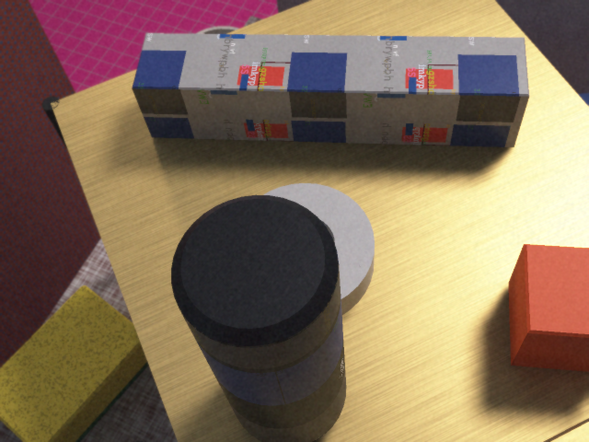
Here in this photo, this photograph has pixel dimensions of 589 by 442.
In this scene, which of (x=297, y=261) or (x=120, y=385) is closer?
(x=297, y=261)

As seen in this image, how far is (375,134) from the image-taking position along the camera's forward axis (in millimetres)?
405

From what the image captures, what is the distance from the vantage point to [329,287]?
0.227 metres

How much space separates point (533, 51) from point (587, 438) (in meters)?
0.269

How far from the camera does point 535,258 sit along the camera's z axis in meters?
0.324

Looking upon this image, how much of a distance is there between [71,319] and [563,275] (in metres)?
0.378

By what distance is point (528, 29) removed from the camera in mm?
707

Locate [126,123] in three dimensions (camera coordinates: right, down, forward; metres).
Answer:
(-0.098, -0.057, 0.434)

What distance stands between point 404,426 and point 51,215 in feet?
3.083

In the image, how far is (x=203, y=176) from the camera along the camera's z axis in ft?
1.348

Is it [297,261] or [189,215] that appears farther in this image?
[189,215]

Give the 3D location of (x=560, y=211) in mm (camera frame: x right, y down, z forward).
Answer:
(137, -5, 382)

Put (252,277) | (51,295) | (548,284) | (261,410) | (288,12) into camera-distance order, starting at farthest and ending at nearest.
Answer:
(51,295) > (288,12) > (548,284) > (261,410) > (252,277)

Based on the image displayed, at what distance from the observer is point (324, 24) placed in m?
0.461

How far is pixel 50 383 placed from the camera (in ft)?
1.767

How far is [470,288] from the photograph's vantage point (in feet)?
1.197

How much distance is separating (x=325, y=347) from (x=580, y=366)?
5.80 inches
